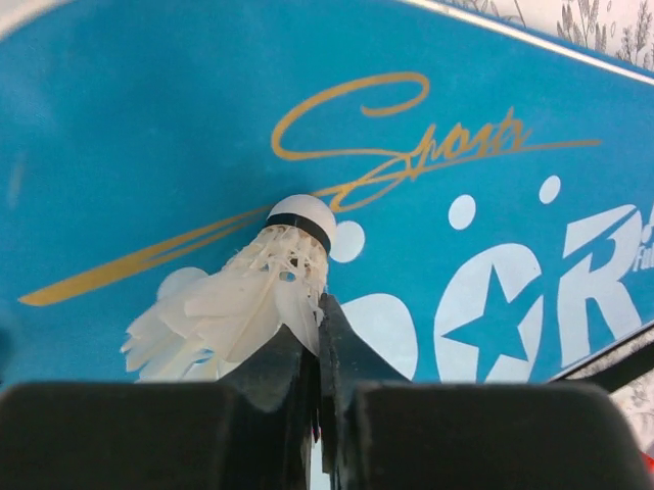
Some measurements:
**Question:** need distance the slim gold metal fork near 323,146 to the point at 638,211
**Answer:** I can't see the slim gold metal fork here.

**Question:** What's the distance from my viewpoint to the shuttlecock?
**Answer:** Roughly 12.6 cm.

**Question:** How far is the point at 34,153 from the bag near 495,123?
**Answer:** About 18.3 cm, straight-line.

